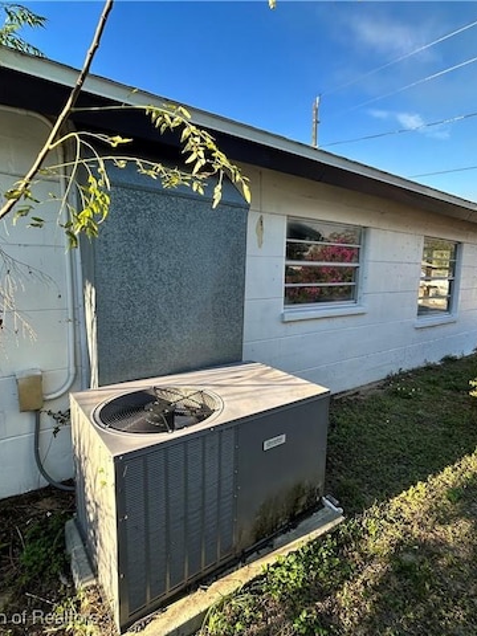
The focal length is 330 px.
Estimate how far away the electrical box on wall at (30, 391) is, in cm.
227.5
